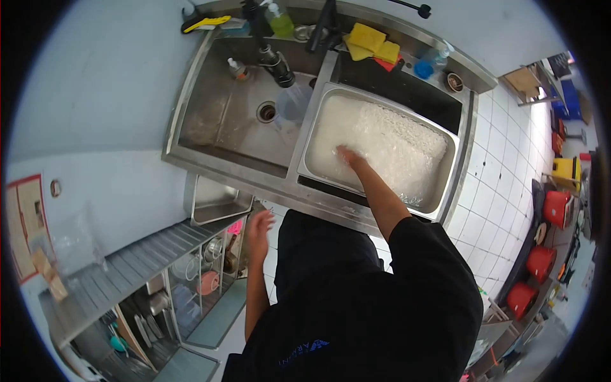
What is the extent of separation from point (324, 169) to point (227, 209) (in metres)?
0.88

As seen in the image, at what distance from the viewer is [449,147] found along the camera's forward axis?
0.56 m

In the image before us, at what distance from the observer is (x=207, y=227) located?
1.07 m

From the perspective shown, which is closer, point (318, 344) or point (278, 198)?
point (318, 344)

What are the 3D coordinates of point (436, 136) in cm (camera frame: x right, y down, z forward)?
(47.7, -21.5, 57.1)

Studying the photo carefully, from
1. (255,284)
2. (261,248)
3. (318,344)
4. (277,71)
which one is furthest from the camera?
(261,248)

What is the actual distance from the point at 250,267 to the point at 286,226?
38.3 cm

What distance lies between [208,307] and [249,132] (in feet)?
4.09

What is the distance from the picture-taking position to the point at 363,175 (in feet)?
1.89

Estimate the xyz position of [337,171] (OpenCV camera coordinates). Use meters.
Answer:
(0.111, -0.081, 0.670)

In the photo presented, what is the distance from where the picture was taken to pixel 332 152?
2.209 ft

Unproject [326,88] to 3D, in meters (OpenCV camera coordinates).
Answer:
(0.070, -0.351, 0.571)

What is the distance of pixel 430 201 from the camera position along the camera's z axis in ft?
2.12

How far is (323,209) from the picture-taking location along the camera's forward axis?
63.6 centimetres

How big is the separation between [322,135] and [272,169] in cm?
31.4

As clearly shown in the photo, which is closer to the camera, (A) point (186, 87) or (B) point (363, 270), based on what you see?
(B) point (363, 270)

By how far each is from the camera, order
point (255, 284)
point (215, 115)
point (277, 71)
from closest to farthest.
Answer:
point (277, 71)
point (255, 284)
point (215, 115)

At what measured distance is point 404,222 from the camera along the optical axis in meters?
0.35

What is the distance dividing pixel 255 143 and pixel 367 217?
784 millimetres

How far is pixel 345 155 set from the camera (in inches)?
26.21

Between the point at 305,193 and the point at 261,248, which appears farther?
the point at 305,193

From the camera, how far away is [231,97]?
925mm

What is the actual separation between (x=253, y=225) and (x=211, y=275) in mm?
999
